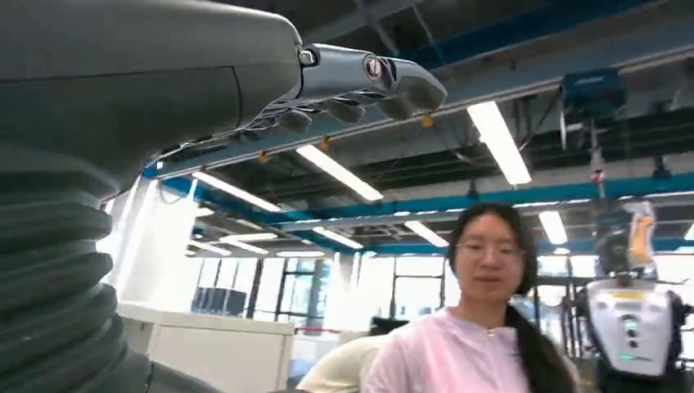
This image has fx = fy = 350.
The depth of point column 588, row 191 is 3.43 m.
